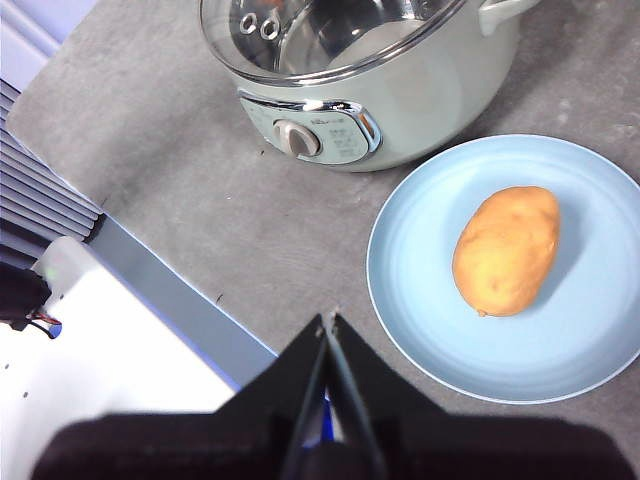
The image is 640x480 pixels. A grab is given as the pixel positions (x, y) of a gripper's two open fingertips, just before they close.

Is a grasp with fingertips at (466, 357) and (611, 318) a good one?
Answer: No

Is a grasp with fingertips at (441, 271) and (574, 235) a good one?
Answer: Yes

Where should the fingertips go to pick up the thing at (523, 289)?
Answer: [[450, 233], [568, 276]]

